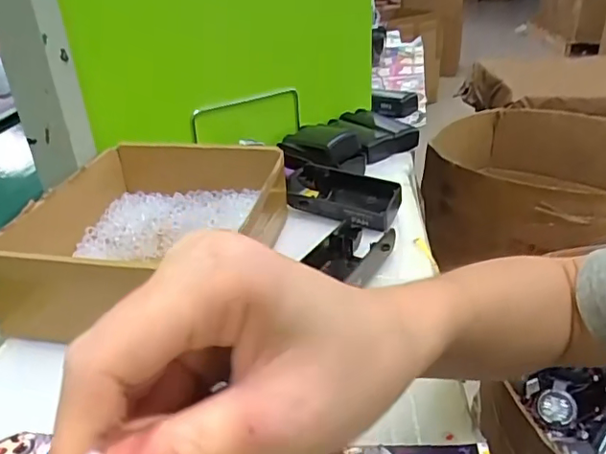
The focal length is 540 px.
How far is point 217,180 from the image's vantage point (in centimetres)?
53.9

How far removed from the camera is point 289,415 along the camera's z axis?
125mm

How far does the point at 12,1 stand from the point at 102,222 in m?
0.19

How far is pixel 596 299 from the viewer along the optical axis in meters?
0.28

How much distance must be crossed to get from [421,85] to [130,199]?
1.641 ft

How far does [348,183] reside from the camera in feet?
1.72

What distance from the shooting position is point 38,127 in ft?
1.51

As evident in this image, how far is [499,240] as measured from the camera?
3.715 feet

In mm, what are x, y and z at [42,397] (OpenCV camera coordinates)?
(-168, 110, 348)

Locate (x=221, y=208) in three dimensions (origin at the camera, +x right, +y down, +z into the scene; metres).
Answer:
(-0.076, -0.017, 0.500)

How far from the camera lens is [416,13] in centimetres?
205.4

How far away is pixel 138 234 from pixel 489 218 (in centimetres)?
82.1

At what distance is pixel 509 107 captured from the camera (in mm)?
1379

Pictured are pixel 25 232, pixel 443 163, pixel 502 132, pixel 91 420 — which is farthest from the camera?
pixel 502 132

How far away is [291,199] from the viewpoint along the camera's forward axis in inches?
20.50

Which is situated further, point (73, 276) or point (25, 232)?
point (25, 232)

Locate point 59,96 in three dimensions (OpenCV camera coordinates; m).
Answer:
(-0.203, -0.109, 0.449)

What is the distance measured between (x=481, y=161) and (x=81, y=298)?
1.20 meters

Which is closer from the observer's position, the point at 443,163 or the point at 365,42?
the point at 365,42

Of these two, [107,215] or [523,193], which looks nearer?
[107,215]

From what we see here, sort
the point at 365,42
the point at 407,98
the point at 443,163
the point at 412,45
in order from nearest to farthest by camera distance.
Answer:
1. the point at 407,98
2. the point at 365,42
3. the point at 412,45
4. the point at 443,163

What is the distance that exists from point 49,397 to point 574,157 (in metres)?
1.34

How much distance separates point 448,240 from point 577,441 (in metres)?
0.49
